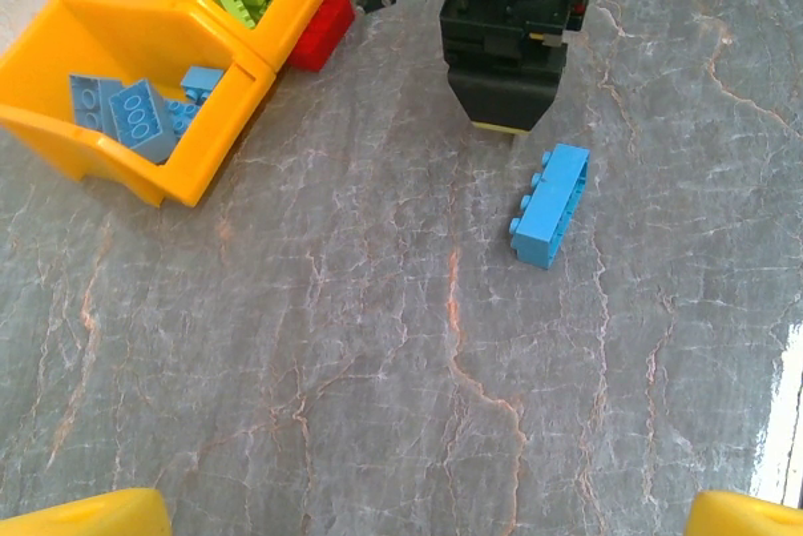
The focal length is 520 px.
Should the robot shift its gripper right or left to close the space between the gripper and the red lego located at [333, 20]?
Left.
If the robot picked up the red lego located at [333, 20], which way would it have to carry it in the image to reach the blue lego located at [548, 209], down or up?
Down.
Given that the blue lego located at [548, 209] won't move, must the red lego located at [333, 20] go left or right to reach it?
Right.
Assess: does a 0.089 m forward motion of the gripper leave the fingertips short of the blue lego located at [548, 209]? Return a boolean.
True
